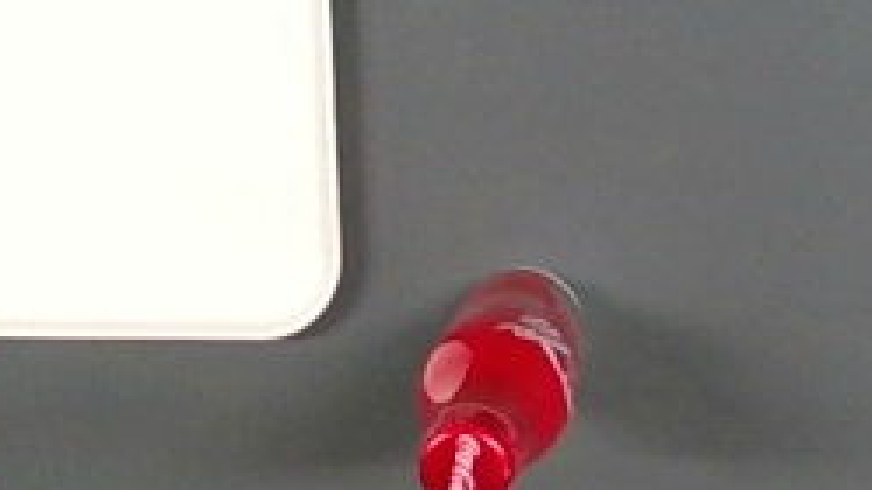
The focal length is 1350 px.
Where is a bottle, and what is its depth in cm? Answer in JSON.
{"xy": [499, 372], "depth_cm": 42.6}
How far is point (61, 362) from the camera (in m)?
0.576
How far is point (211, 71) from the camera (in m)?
0.543
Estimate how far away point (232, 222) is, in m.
0.556
